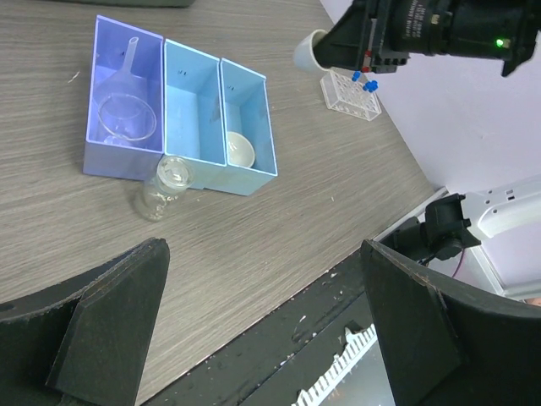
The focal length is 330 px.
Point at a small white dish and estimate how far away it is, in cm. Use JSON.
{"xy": [241, 151], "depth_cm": 47.1}
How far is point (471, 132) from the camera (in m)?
0.746
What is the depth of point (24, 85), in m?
0.367
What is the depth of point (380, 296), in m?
0.122
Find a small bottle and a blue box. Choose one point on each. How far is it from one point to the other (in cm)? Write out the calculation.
Small bottle: pixel (161, 194), depth ≈ 34.2 cm
Blue box: pixel (106, 160), depth ≈ 34.6 cm
Offset in the image plane ≈ 6.9 cm
Depth offset = 34.6 - 34.2 = 0.4 cm
Straight-line distance = √(offset in the image plane² + depth offset²) = √(6.9² + 0.4²) = 6.9 cm
